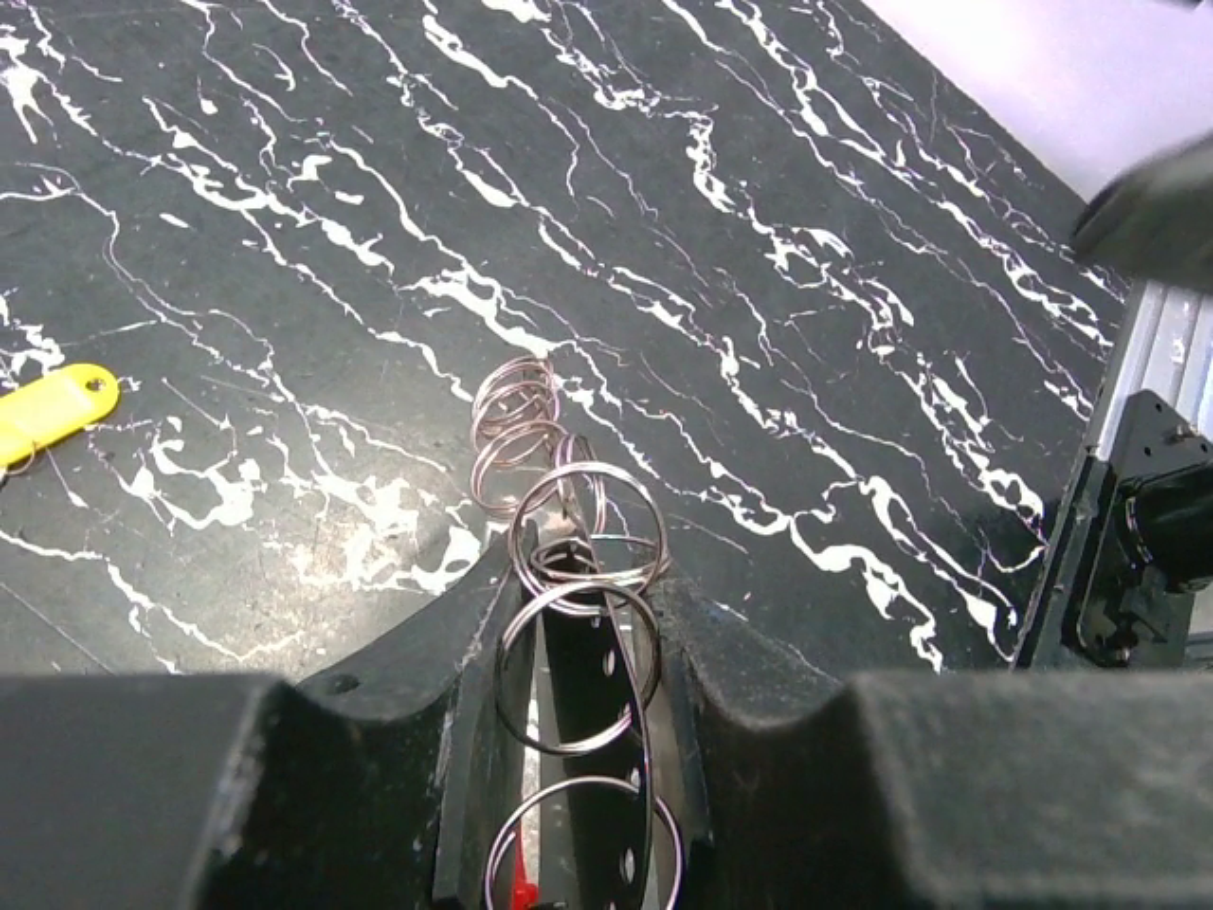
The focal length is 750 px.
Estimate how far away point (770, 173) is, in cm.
42.0
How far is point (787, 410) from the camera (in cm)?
36.4
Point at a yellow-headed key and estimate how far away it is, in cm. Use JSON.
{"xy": [72, 397], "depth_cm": 25.0}
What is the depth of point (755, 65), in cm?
44.9
